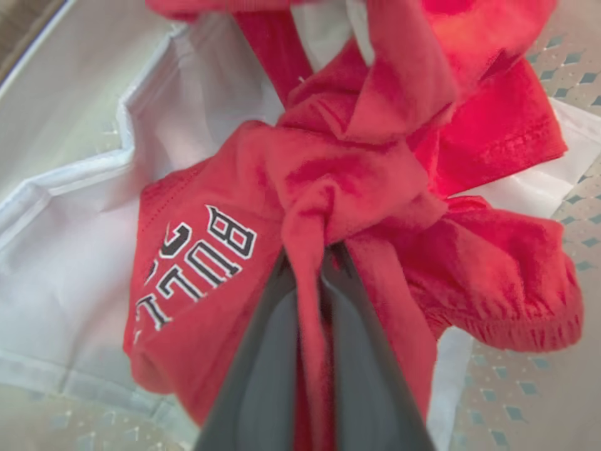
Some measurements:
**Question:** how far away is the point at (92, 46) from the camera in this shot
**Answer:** Approximately 10.1 cm.

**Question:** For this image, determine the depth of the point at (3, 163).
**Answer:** Approximately 9.4 cm.

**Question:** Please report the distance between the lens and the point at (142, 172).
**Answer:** Approximately 13.7 cm.

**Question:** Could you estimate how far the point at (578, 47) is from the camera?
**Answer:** Approximately 14.1 cm.

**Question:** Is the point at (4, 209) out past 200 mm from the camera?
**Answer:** No.

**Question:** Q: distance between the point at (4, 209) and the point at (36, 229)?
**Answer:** Approximately 1.2 cm.

